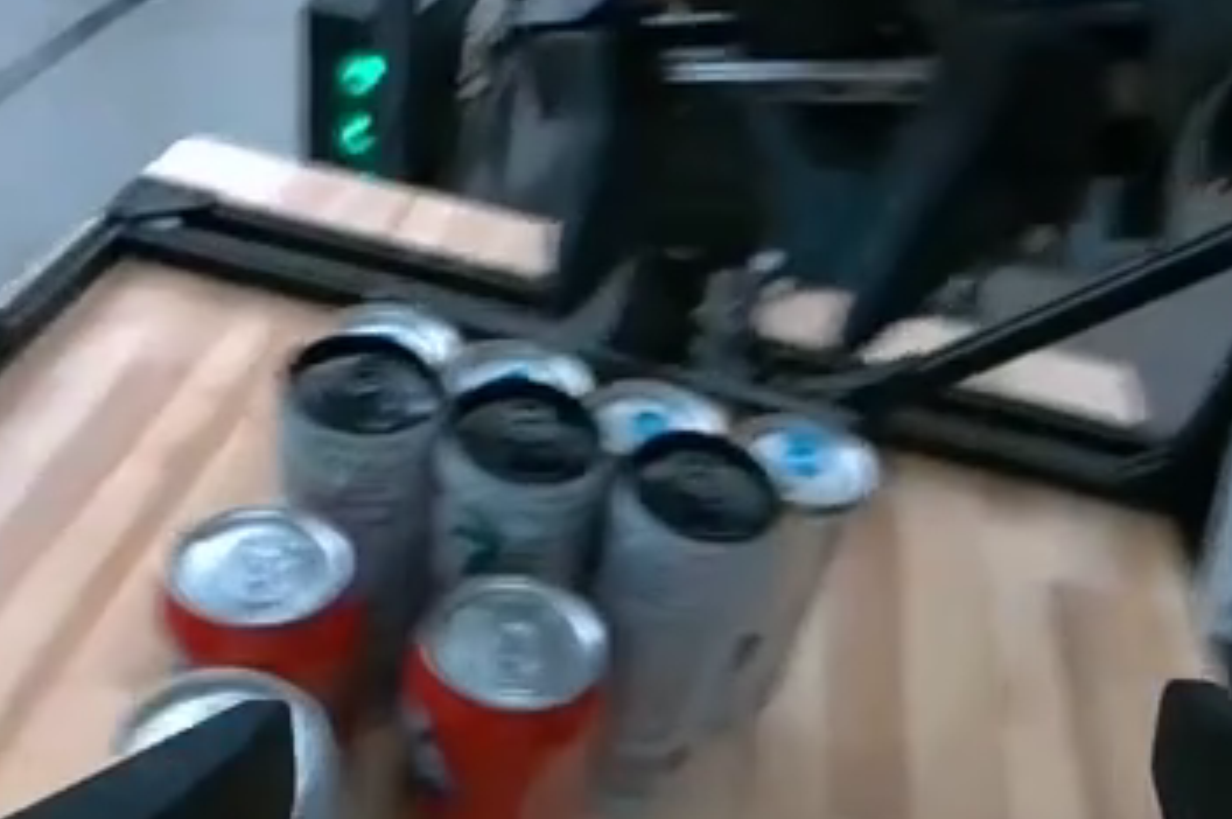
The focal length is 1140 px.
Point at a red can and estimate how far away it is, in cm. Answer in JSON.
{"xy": [509, 645], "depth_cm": 35.4}
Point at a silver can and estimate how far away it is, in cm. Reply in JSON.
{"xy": [519, 453], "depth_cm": 37.3}
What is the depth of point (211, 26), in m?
3.307
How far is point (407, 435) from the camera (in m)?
0.371
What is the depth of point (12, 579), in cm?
55.3
